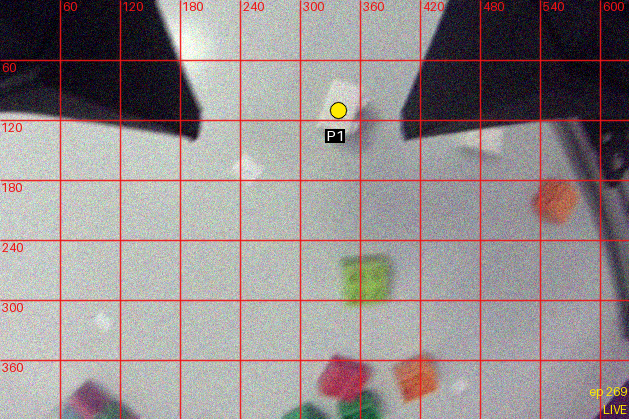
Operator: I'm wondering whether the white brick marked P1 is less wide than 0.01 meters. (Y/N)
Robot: N
